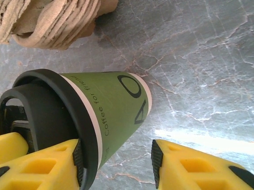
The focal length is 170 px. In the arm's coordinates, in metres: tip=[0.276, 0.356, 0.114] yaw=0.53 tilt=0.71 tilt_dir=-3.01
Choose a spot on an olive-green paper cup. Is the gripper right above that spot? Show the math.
Olive-green paper cup: pixel (116, 106)
Spot straight below the gripper: (180, 102)
Gap right in the image ≈ -0.019 m
Gap up in the image ≈ 0.013 m, ignoring height (the point only appears below the landing spot because of the viewpoint)
Image right, in the arm's axes = (cos(yaw), sin(yaw)) = (cos(0.53), sin(0.53)) = (0.863, 0.506)
Image up, in the arm's axes = (-sin(yaw), cos(yaw)) = (-0.506, 0.863)
Move = gap right × image right + gap up × image up = -0.019 × (0.863, 0.506) + 0.013 × (-0.506, 0.863) = (-0.023, 0.002) m
Target = tip + move = (0.276, 0.356) + (-0.023, 0.002) = (0.253, 0.358) m
Length of the move = √((-0.023)² + 0.002²) = 0.023 m
Lined up (within 0.02 m)? 0.023 ≥ 0.02, so no
